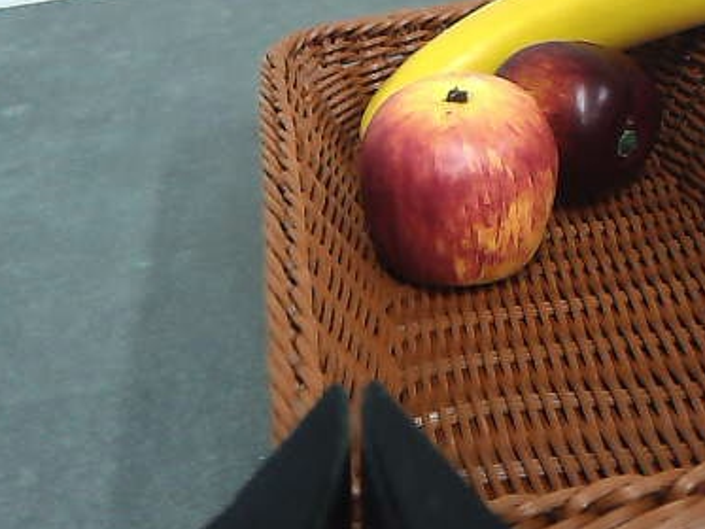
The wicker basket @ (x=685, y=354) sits 27.9 centimetres from the camera.
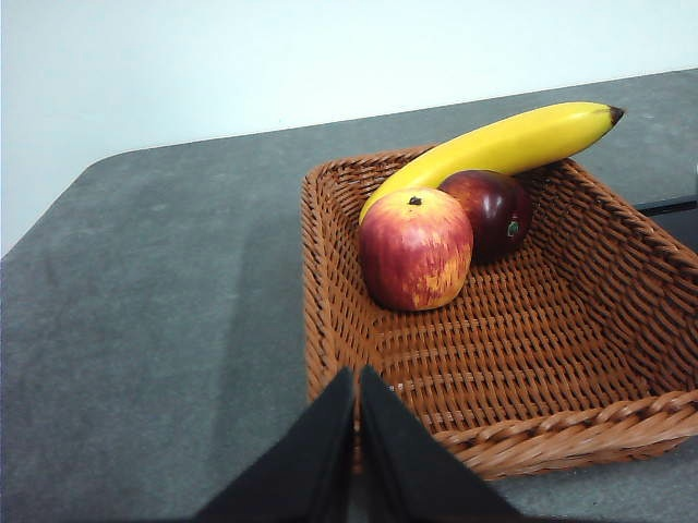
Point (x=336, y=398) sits 10.3 centimetres from the camera.
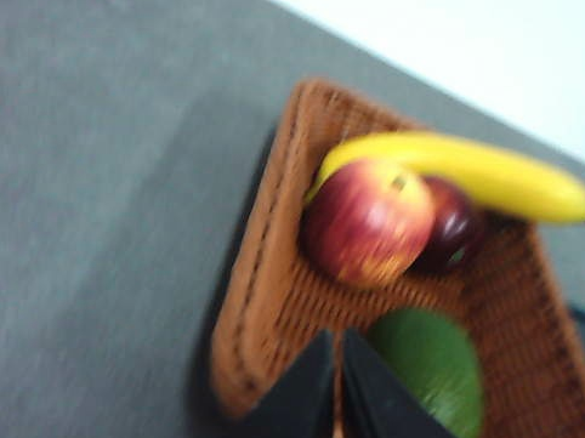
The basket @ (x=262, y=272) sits 23.1 centimetres from the camera.
